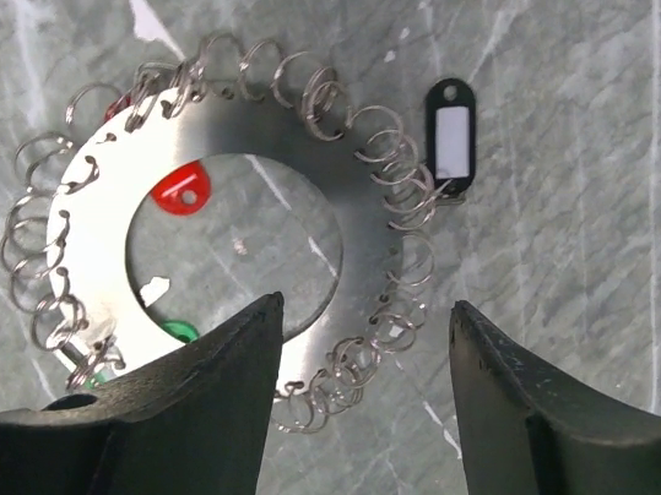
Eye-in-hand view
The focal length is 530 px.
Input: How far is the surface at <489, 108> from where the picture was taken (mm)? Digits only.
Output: 224
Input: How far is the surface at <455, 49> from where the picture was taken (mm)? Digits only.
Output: 215
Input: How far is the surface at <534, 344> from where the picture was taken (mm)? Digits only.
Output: 261
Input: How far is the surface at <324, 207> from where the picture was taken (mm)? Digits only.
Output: 227
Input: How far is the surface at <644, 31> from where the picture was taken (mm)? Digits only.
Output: 223
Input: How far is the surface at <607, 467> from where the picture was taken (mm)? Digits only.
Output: 44
